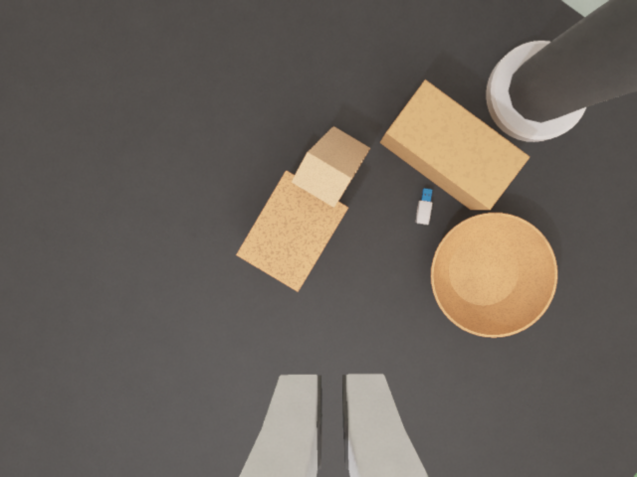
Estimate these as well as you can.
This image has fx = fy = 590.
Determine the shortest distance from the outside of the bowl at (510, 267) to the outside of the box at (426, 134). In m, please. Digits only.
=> 0.005
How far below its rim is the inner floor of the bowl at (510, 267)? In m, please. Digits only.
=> 0.038
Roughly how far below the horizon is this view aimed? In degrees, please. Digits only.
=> 87
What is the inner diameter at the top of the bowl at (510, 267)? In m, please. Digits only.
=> 0.108
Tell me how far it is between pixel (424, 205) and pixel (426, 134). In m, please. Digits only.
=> 0.087
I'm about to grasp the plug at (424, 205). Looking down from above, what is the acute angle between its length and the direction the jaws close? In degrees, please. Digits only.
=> 80
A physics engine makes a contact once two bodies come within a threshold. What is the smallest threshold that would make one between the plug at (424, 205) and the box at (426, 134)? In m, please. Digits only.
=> 0.007
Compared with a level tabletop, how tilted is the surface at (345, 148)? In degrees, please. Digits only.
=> 67
